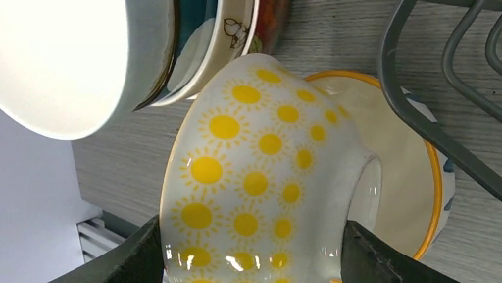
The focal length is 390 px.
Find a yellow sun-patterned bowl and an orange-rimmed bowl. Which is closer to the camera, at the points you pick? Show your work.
Yellow sun-patterned bowl: pixel (256, 172), depth: about 12.3 cm
Orange-rimmed bowl: pixel (403, 191), depth: about 17.6 cm
Depths: 12.3 < 17.6
Answer: yellow sun-patterned bowl
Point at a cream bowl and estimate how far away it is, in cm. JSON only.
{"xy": [40, 33], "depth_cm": 15.6}
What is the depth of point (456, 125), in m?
0.205
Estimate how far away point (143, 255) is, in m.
0.110
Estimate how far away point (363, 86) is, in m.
0.170
